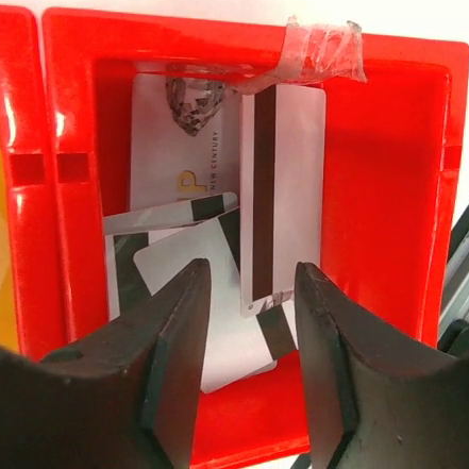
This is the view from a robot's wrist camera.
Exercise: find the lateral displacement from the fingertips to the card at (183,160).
Left by 2.7 cm
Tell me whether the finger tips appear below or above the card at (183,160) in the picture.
Below
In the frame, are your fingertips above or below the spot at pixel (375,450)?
Above
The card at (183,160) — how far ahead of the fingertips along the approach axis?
5.0 cm
